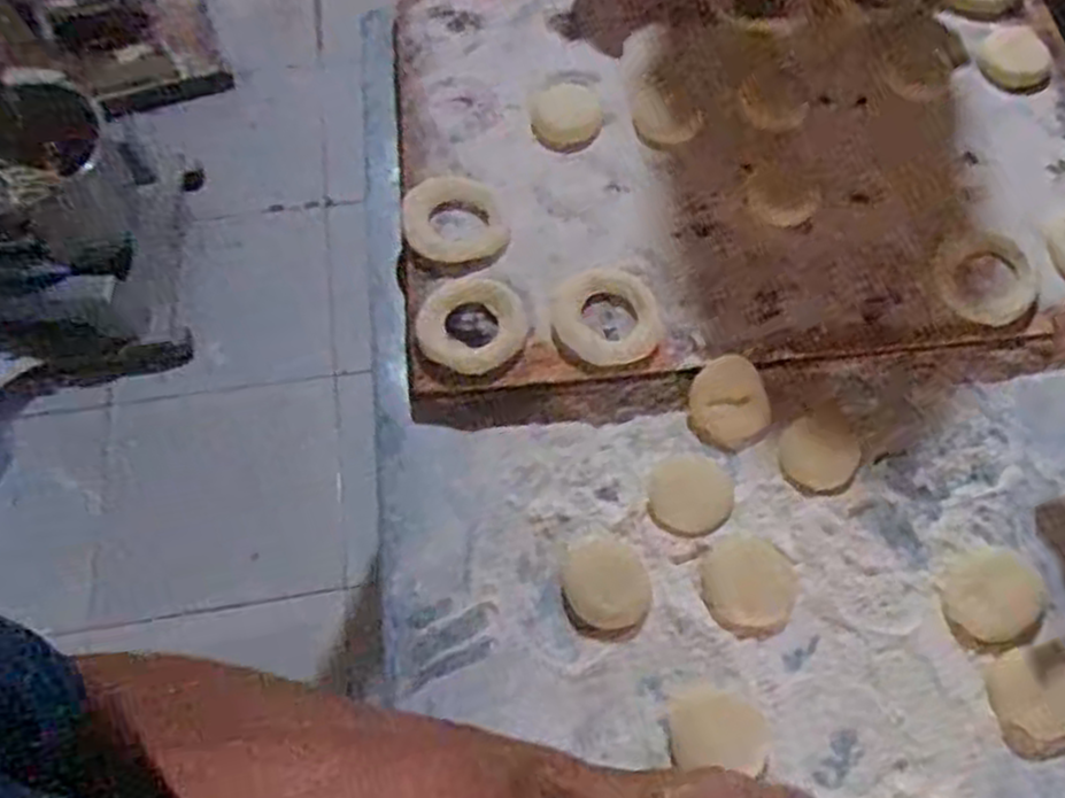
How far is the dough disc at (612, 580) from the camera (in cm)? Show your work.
Opposite edges: (607, 536), (607, 637)
Physical size ≈ 6.6 cm
Size in the image = 637 - 536 = 101 px
Focal length ≈ 900 px
Depth = focal length * physical size / size in the image = 900 * 6.6 / 101 = 58.8 cm
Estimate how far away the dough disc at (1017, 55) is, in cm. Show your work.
Opposite edges: (974, 59), (1052, 59)
Physical size ≈ 7.0 cm
Size in the image = 1052 - 974 = 78 px
Depth = focal length * physical size / size in the image = 900 * 7.0 / 78 = 80.8 cm
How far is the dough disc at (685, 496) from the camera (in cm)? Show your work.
Opposite edges: (647, 496), (734, 496)
Physical size ≈ 6.0 cm
Size in the image = 734 - 647 = 87 px
Depth = focal length * physical size / size in the image = 900 * 6.0 / 87 = 62.1 cm
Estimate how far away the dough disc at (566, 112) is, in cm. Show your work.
Opposite edges: (529, 117), (602, 117)
Physical size ≈ 6.1 cm
Size in the image = 602 - 529 = 73 px
Depth = focal length * physical size / size in the image = 900 * 6.1 / 73 = 75.2 cm
